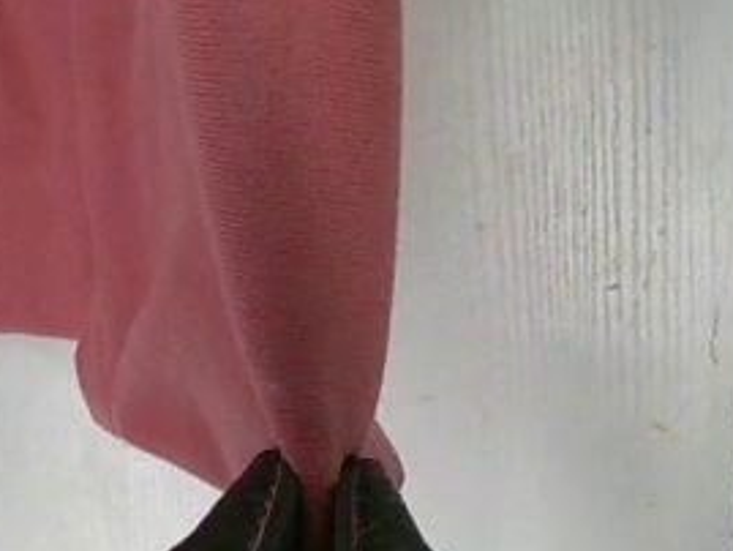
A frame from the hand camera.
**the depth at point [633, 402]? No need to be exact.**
33 cm

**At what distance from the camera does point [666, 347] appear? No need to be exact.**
33 cm

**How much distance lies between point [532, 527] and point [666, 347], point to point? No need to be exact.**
7 cm

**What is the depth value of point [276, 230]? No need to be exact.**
13 cm

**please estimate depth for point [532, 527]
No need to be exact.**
34 cm

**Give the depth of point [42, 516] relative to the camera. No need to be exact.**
33 cm

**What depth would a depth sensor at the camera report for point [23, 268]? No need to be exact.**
32 cm

